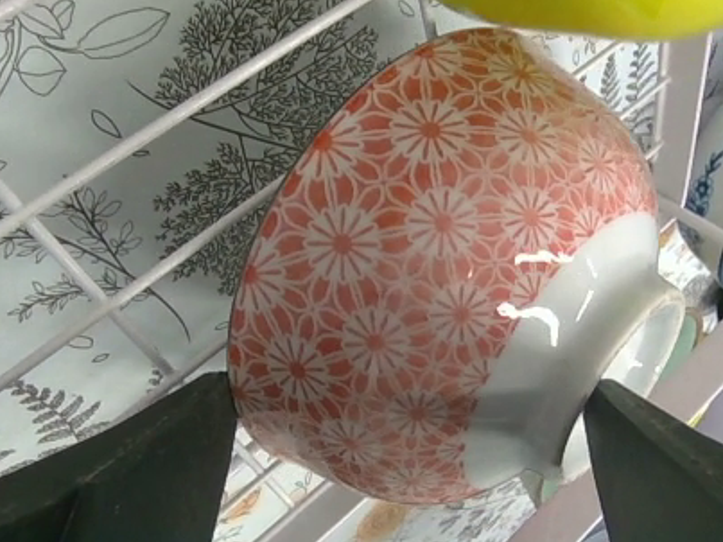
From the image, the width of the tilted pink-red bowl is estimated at 2.6 inches.
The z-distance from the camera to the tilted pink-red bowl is 4.5 inches.
